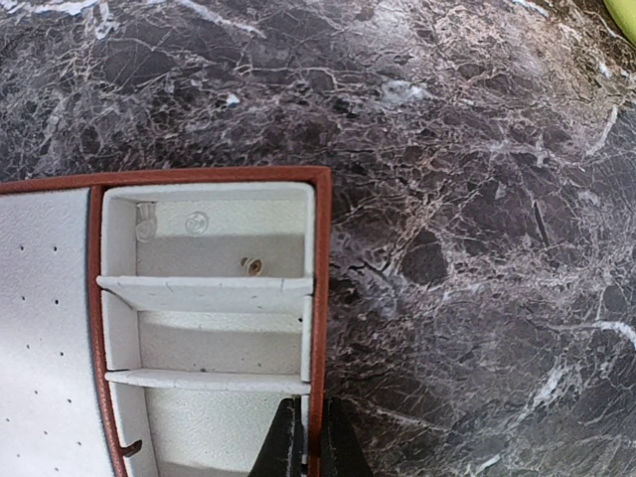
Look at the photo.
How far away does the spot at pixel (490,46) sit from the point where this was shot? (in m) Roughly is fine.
about 0.10 meters
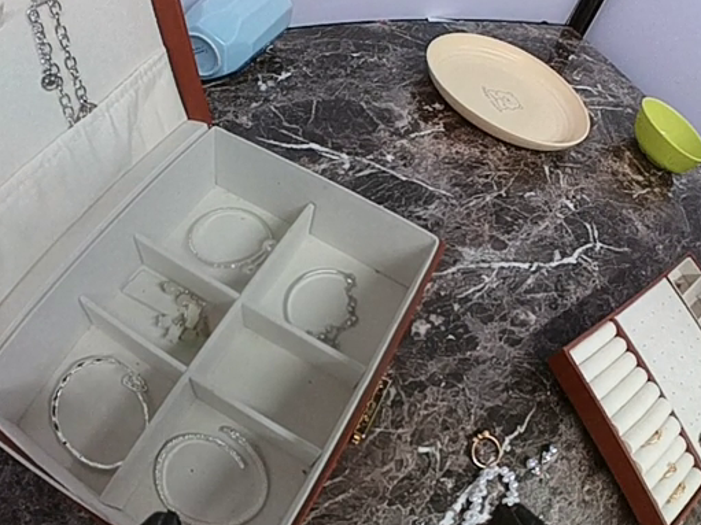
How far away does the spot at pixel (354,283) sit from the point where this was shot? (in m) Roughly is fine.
about 0.32 meters
